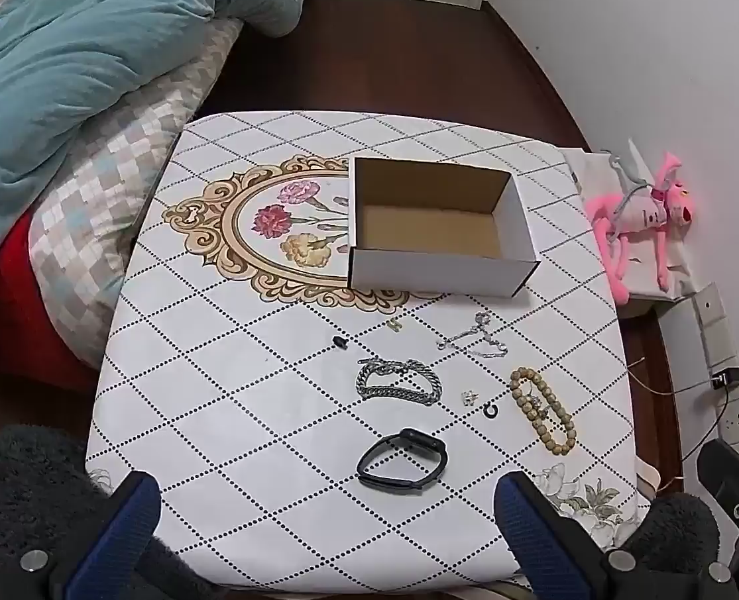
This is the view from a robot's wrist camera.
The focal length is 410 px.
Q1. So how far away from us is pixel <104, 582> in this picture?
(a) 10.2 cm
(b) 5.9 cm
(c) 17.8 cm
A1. b

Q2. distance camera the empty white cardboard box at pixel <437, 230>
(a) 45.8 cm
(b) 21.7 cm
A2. a

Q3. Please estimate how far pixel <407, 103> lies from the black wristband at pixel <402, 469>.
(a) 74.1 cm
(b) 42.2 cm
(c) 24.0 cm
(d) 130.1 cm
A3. d

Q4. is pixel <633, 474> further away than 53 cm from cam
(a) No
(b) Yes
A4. a

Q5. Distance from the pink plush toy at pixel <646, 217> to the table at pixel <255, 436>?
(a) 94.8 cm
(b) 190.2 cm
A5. a

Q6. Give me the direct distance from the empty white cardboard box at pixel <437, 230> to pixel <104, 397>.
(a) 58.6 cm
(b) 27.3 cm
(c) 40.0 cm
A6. c

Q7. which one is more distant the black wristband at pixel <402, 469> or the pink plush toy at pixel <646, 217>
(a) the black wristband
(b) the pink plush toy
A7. b

